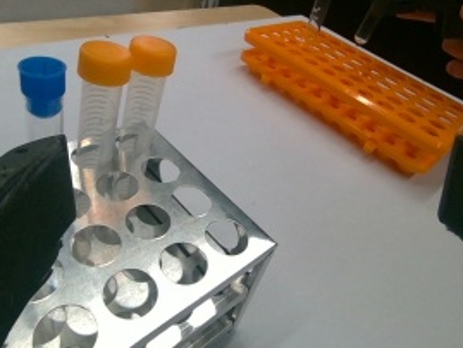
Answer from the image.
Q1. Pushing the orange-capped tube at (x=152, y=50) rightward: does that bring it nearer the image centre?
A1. Yes.

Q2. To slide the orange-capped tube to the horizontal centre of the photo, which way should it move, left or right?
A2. Right.

